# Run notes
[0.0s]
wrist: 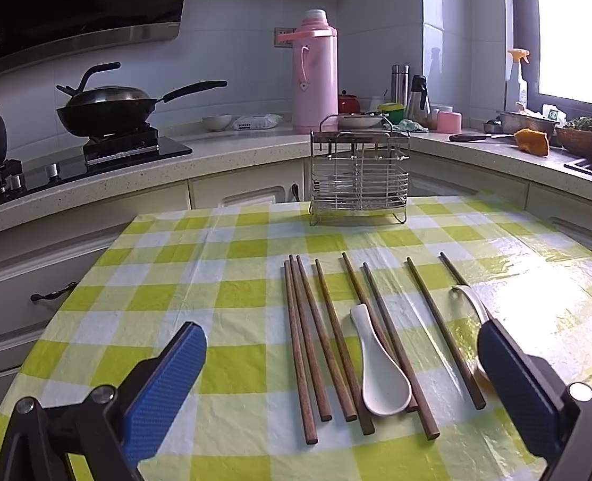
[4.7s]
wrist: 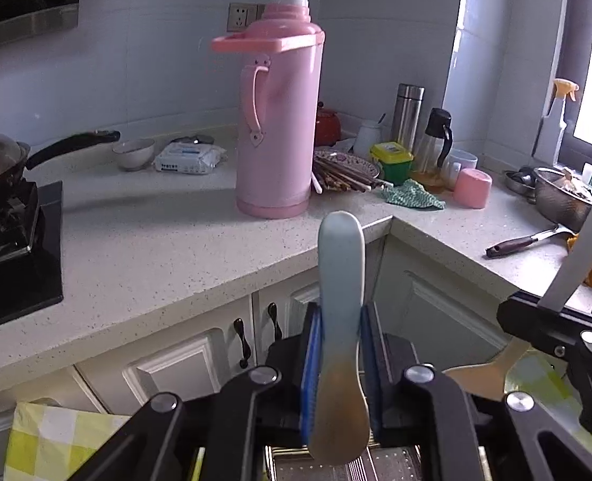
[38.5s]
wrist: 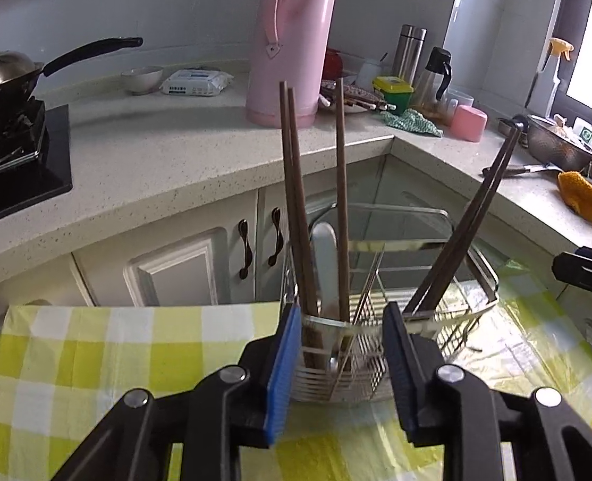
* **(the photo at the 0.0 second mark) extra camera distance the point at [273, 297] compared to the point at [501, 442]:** 19.5 cm.
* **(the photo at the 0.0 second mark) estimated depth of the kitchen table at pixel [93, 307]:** 34.8 cm.
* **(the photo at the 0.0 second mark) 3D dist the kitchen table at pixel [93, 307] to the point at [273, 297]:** 23.2 cm.
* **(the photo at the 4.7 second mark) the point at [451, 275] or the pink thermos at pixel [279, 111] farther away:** The point at [451, 275].
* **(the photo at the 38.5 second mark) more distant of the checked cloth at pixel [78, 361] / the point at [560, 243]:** The point at [560, 243].
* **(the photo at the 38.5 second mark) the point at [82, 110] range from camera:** 59.1 cm.
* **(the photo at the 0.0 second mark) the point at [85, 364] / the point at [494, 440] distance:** 36.4 cm.
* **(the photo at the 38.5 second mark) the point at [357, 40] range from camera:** 83.7 cm.
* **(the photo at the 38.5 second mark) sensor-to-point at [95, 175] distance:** 38.3 cm.
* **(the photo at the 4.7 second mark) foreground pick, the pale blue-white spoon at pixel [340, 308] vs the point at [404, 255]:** The pale blue-white spoon at pixel [340, 308].
